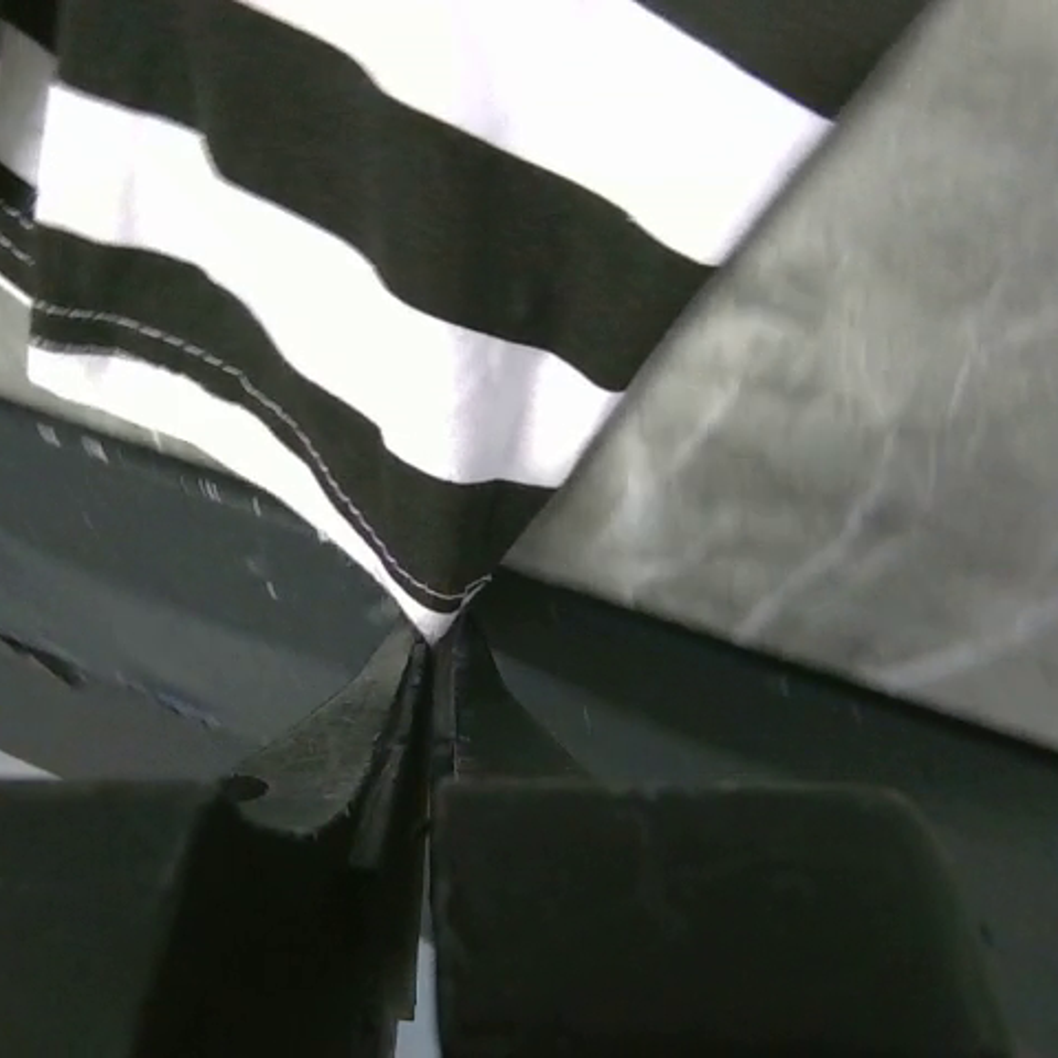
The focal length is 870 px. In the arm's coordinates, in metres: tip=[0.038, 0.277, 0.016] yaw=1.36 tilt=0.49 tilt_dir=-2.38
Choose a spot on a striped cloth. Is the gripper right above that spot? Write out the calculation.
Striped cloth: at (366, 247)
Spot straight below the gripper: (452, 612)
Offset right in the picture: about -0.006 m
Offset up in the picture: about 0.067 m
Picture right, in the arm's axes = (cos(yaw), sin(yaw)) = (cos(1.36), sin(1.36)) = (0.209, 0.978)
Picture up, in the arm's axes = (-sin(yaw), cos(yaw)) = (-0.978, 0.209)
Move = offset right * picture right + offset up * picture up = -0.006 * (0.209, 0.978) + 0.067 * (-0.978, 0.209) = (-0.067, 0.008) m
Target = tip + move = (0.038, 0.277) + (-0.067, 0.008) = (-0.029, 0.285) m
Length of the move = sqrt((-0.067)^2 + 0.008^2) = 0.067 m
Lined up (within 0.02 m)? 0.067 >= 0.02, so no
